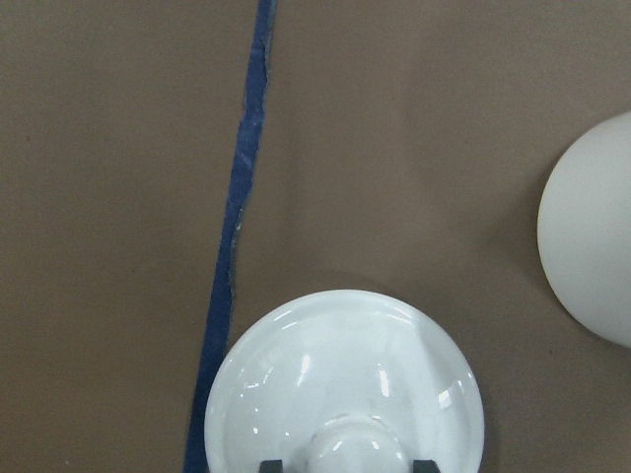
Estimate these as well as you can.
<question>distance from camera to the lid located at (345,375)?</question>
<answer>About 167 millimetres</answer>
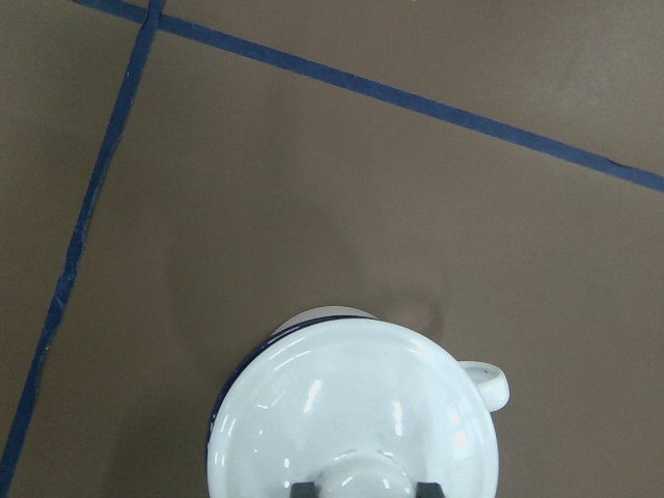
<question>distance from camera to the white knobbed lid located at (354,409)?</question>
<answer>About 164 millimetres</answer>
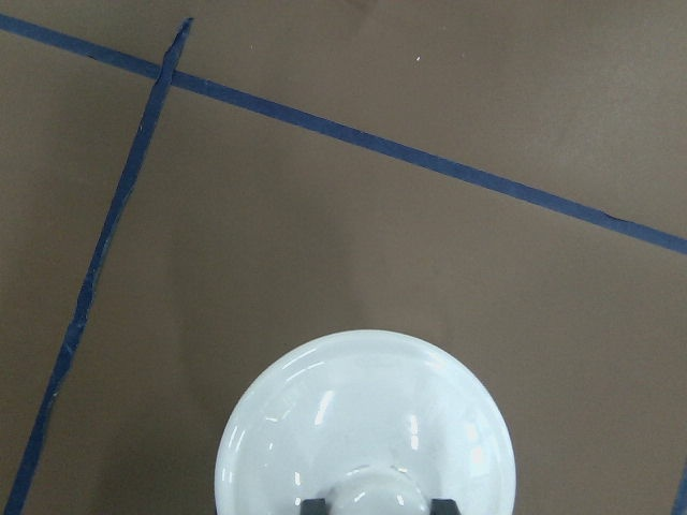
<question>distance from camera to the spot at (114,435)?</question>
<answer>About 300 millimetres</answer>
